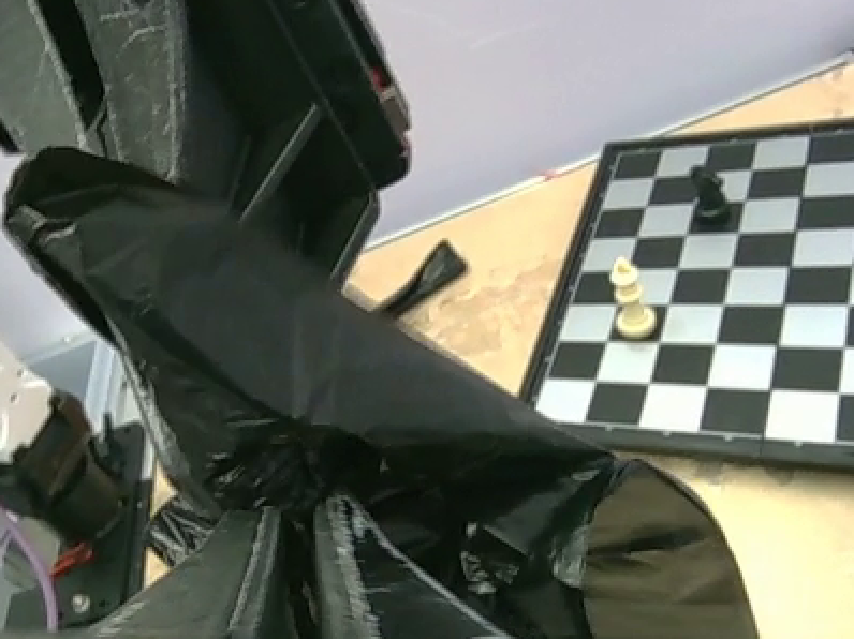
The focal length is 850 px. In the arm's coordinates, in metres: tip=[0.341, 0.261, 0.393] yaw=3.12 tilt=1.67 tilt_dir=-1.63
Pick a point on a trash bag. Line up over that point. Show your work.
Trash bag: pixel (284, 397)
Going straight down, the gripper lands at: (296, 489)
Offset right in the image ≈ 0.011 m
Offset up in the image ≈ -0.007 m (as if seen from straight overhead; perspective puts the point's pixel above the landing spot)
Image right, in the arm's axes = (cos(yaw), sin(yaw)) = (cos(3.12), sin(3.12)) = (-1.000, 0.022)
Image up, in the arm's axes = (-sin(yaw), cos(yaw)) = (-0.022, -1.000)
Move = offset right * image right + offset up * image up = 0.011 * (-1.000, 0.022) + (-0.007) * (-0.022, -1.000) = (-0.011, 0.007) m
New position = tip + move = (0.341, 0.261) + (-0.011, 0.007) = (0.330, 0.268) m
Length of the move = sqrt((-0.011)^2 + 0.007^2) = 0.013 m
Lined up already (within 0.02 m)? 0.013 < 0.02, so yes
